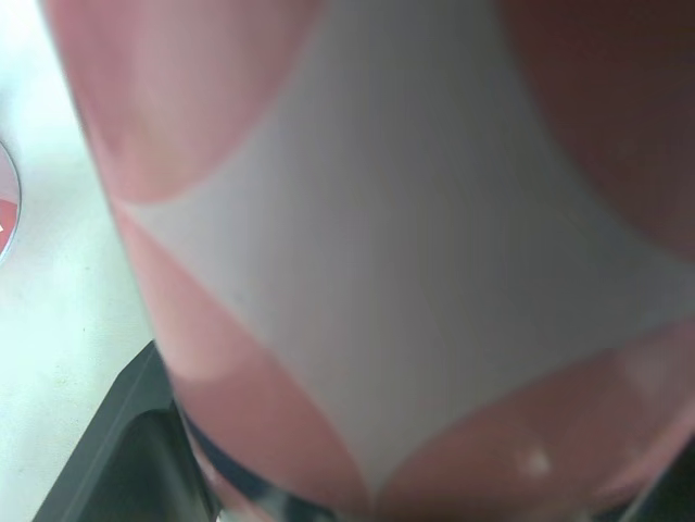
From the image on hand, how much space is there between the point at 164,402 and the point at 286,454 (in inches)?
0.98

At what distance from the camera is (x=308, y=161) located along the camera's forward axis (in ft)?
0.284

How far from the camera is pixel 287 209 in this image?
87mm

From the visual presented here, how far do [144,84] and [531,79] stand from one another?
0.089 metres

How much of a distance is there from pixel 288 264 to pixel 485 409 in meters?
0.048

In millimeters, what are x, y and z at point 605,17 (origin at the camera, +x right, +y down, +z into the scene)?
(51, -47, 82)

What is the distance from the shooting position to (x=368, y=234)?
0.278ft

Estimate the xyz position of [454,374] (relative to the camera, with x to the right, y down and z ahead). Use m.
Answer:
(0.021, 0.023, 0.083)

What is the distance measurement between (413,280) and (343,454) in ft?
0.117

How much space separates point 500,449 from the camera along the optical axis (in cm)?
8.0

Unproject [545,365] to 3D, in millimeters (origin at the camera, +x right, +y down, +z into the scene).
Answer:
(41, 22, 87)

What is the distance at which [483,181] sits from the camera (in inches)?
3.46

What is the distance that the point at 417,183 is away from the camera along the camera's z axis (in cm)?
8.6

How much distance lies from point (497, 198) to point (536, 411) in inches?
1.71

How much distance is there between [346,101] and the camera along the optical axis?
0.276 feet

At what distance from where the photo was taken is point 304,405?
83mm

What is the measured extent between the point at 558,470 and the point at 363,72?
0.085 metres

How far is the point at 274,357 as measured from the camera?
86mm
